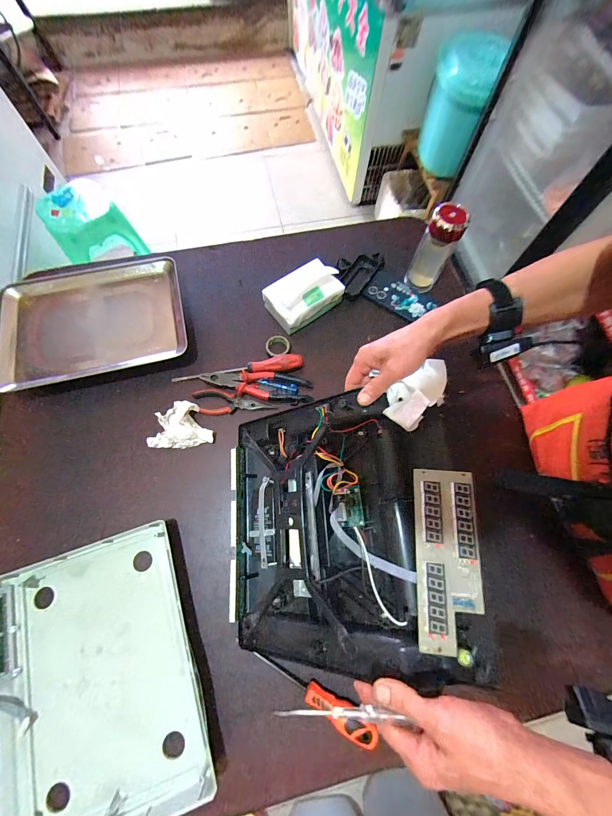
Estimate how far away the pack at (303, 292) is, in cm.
62.8
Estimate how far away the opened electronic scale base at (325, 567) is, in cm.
40.4
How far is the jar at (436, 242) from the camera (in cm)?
61.4
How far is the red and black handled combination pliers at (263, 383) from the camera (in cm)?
57.7
